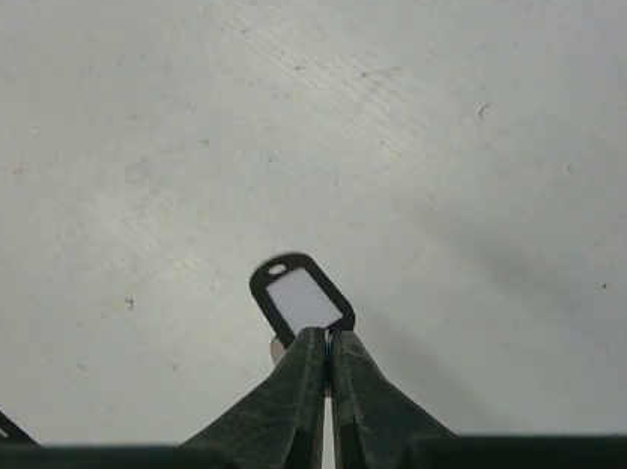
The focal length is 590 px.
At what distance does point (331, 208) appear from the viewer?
1.065 ft

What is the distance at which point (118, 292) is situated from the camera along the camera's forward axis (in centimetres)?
34.6

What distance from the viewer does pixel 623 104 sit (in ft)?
0.981

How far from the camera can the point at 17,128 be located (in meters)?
0.355

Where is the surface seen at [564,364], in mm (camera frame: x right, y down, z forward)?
(133, 69, 305)

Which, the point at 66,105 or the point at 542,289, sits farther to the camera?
the point at 66,105

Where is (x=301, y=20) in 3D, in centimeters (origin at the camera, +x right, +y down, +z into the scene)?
(-0.6, -11.5, 32.6)

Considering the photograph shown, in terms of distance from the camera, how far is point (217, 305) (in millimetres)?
336

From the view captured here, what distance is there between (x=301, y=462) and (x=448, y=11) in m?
0.287

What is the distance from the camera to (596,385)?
0.991 feet

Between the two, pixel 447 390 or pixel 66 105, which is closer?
pixel 447 390

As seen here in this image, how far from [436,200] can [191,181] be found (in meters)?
0.136

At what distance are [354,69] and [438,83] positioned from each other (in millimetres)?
45

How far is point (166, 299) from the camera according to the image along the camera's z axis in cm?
34.1

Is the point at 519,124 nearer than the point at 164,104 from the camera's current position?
Yes

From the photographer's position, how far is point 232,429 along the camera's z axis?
0.084 meters

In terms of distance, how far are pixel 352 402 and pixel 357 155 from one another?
23.9 centimetres

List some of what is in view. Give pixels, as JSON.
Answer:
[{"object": "held black tag", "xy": [302, 298]}]
